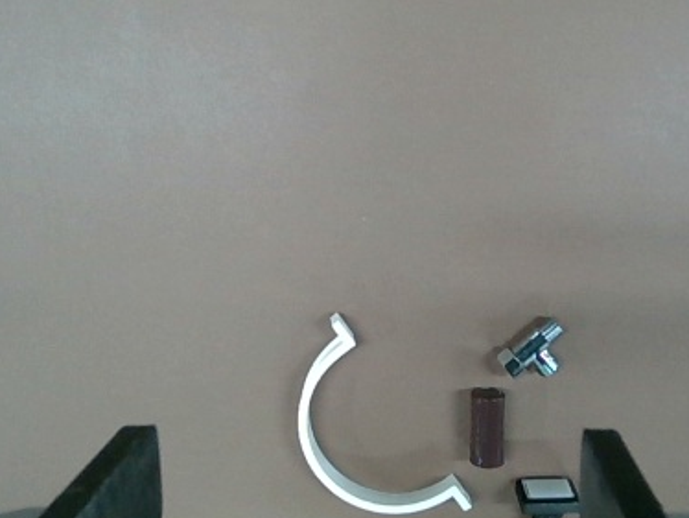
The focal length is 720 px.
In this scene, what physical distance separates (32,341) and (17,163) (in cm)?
14.9

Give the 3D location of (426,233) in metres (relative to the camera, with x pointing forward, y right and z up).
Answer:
(0.601, 0.070, 0.022)

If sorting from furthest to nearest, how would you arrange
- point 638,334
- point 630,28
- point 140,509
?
point 638,334 > point 630,28 > point 140,509

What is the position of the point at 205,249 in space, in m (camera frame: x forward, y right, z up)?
(0.610, -0.114, 0.009)

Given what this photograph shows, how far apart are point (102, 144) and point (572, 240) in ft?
1.312

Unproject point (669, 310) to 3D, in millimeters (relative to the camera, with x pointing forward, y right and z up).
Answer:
(605, 285, -46)

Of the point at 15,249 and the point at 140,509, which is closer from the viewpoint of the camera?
the point at 140,509

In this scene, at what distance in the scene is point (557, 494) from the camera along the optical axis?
608 mm

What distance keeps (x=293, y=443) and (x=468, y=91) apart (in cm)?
33.5

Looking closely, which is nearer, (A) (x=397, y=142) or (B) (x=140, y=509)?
(B) (x=140, y=509)

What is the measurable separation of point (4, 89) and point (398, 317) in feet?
1.221

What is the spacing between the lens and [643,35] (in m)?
0.569

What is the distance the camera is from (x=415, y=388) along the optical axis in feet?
2.042

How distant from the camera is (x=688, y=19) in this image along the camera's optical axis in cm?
56.6

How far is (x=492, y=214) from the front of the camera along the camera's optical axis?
597 millimetres

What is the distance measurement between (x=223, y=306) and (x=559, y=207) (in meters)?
0.296

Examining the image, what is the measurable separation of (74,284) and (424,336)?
0.295 m

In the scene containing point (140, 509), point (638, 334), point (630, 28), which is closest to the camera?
point (140, 509)

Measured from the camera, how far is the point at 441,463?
632 mm

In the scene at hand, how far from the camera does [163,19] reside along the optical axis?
580 mm

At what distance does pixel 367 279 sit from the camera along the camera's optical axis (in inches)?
23.98

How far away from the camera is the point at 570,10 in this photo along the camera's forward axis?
1.864 feet
